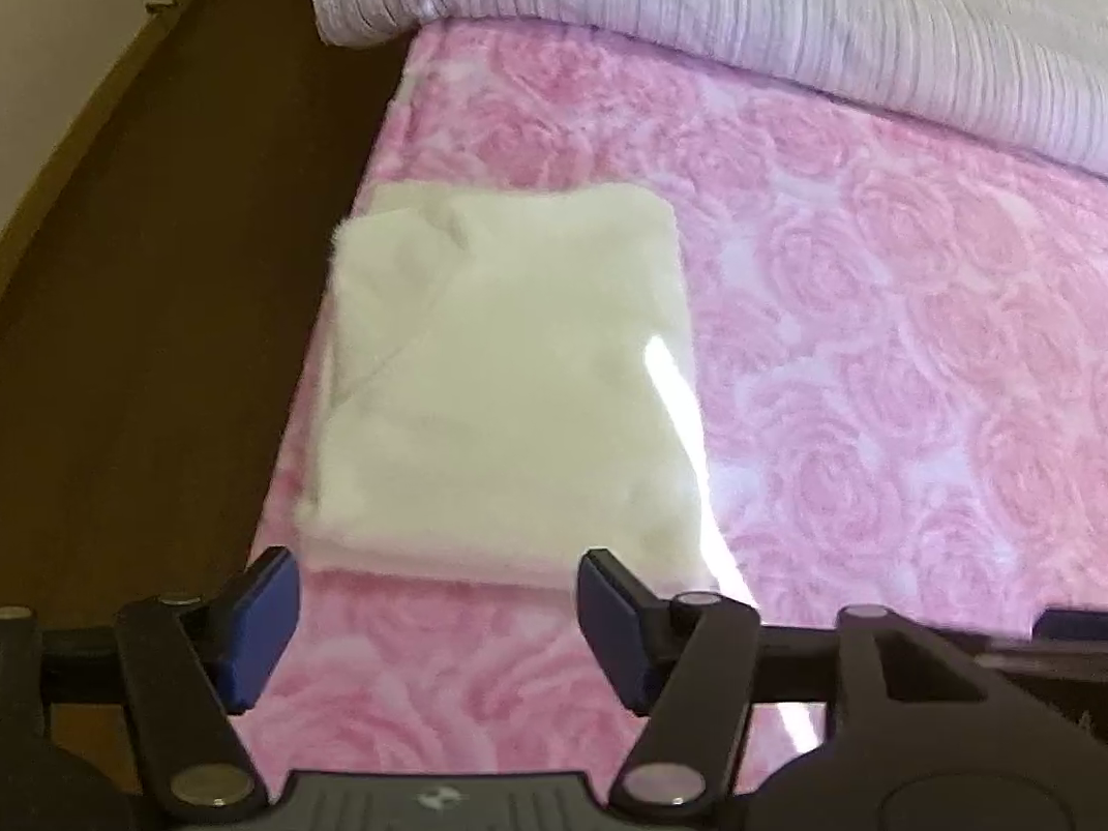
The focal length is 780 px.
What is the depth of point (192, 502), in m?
1.086
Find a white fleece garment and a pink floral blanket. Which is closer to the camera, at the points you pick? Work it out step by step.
White fleece garment: at (507, 419), depth ≈ 43.5 cm
Pink floral blanket: at (990, 382), depth ≈ 53.9 cm
Compare the depths: 43.5 < 53.9
Closer: white fleece garment
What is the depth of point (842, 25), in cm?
65.8
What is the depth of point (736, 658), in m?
0.084
